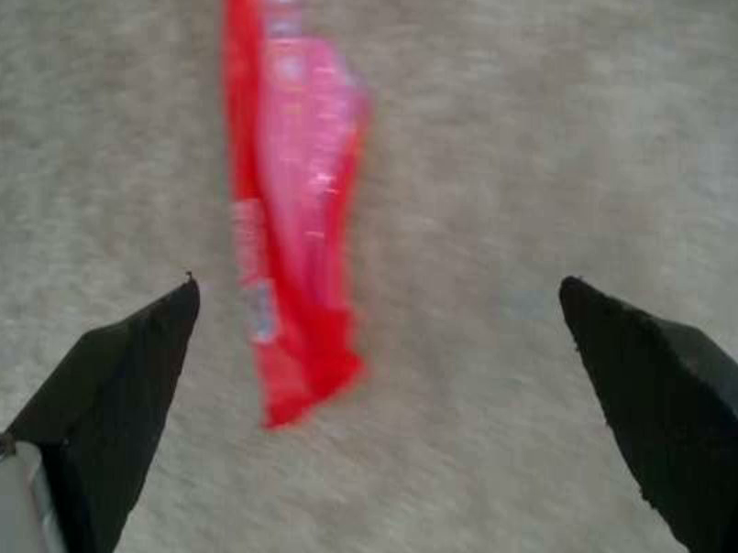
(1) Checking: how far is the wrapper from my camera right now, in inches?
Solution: 7.5 inches
